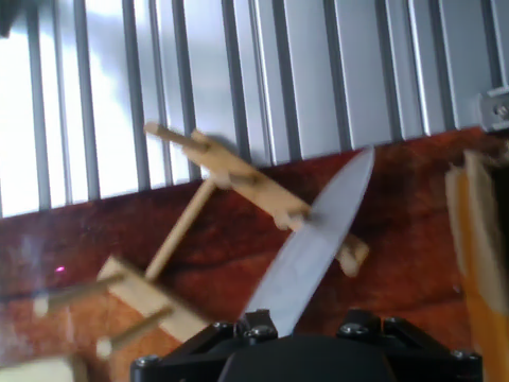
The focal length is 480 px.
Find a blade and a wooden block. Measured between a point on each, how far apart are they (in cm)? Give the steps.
Blade: pixel (299, 265), depth ≈ 33.7 cm
Wooden block: pixel (141, 295), depth ≈ 35.4 cm
Difference in the image plane ≈ 11.9 cm
Depth difference = 35.4 - 33.7 = 1.7 cm
Total distance = √(difference in the image plane² + depth difference²) = √(11.9² + 1.7²) = 12.0 cm
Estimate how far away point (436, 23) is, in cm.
37.5
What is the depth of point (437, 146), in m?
0.366
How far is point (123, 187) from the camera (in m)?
0.376
